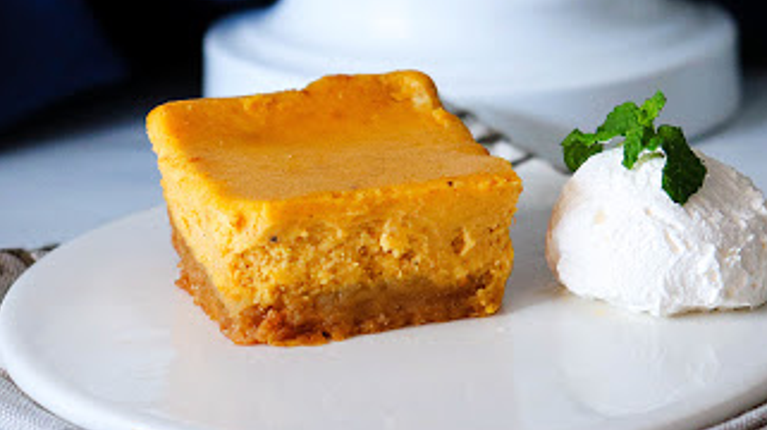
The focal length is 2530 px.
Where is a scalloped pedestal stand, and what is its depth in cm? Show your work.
Location: (486, 5)
Opposite edges: (218, 25), (734, 34)
Size in the image = √((734 - 218)² + (34 - 25)²) = 516 px
Actual size ≈ 12.4 cm
Depth = focal length · actual size / size in the image = 2530 · 12.4 / 516 = 60.8 cm
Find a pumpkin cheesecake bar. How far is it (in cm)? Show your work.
Location: (335, 211)
Opposite edges: (163, 187), (507, 225)
Size in the image = √((507 - 163)² + (225 - 187)²) = 346 px
Actual size ≈ 6.5 cm
Depth = focal length · actual size / size in the image = 2530 · 6.5 / 346 = 47.5 cm
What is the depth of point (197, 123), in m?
0.498
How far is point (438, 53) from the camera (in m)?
0.594
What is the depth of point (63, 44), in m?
0.619
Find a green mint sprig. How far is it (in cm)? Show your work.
Location: (641, 142)
Opposite edges: (574, 130), (706, 170)
Size in the image = √((706 - 574)² + (170 - 130)²) = 138 px
Actual size ≈ 2.6 cm
Depth = focal length · actual size / size in the image = 2530 · 2.6 / 138 = 47.7 cm
